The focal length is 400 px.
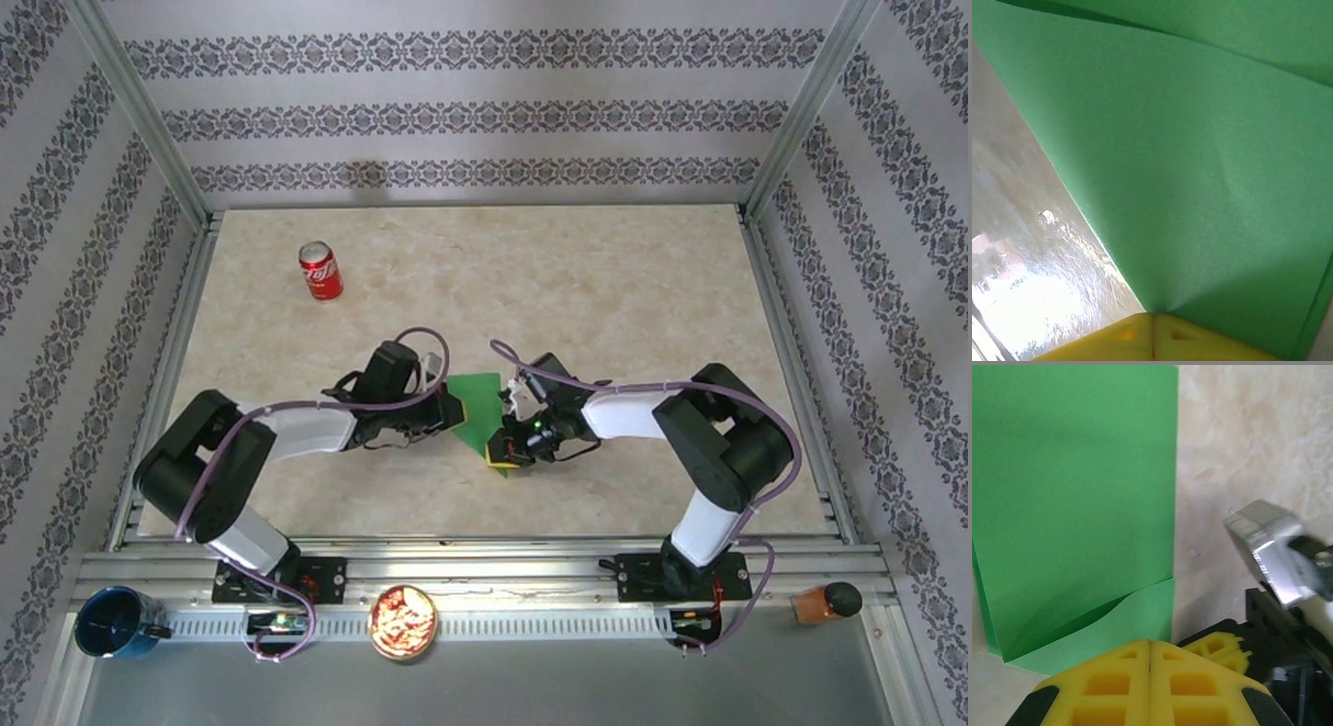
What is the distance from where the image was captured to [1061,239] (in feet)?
0.383

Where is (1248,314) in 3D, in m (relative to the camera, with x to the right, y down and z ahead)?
(0.017, 0.023, 0.069)

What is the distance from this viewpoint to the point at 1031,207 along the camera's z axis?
12.4 centimetres

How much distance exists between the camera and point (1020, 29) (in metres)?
0.088

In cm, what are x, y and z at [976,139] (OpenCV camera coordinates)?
(-6.1, -1.4, 13.9)

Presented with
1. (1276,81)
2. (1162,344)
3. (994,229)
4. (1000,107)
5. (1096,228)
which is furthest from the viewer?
(994,229)

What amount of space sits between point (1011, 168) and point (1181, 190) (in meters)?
0.075

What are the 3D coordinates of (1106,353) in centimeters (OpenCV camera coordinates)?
(-0.8, 3.1, 7.1)

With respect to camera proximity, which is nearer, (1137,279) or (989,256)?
(1137,279)

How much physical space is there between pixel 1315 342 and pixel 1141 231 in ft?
0.123

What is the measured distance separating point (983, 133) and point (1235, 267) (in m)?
0.101

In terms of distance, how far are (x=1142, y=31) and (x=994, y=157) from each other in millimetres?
89

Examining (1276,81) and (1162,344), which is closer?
(1276,81)

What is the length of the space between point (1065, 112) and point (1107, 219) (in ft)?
0.082

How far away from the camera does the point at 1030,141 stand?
0.358 feet

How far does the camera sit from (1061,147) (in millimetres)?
93

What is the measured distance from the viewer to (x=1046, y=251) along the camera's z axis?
12.8 cm

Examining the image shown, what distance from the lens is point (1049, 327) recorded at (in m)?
0.153

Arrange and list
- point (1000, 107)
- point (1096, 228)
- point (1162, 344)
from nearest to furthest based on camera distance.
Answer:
point (1162, 344), point (1096, 228), point (1000, 107)

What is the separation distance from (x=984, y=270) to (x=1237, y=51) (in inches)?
7.06

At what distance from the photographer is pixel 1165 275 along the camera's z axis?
0.082 meters

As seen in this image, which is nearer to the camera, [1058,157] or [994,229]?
[1058,157]

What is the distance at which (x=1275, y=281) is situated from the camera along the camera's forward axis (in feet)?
0.203
